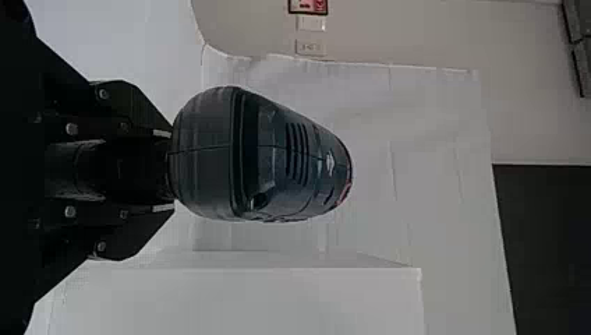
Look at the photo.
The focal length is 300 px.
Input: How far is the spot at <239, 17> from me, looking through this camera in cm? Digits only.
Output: 116
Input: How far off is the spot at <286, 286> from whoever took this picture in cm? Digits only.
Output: 34
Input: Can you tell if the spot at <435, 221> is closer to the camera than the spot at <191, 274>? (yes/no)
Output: No.
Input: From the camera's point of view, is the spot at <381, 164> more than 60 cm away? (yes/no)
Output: Yes.
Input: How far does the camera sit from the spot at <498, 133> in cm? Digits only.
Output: 117
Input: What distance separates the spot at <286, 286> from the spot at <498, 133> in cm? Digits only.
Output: 119
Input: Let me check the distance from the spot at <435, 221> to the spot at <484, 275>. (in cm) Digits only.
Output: 23
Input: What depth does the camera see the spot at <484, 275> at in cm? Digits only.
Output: 96
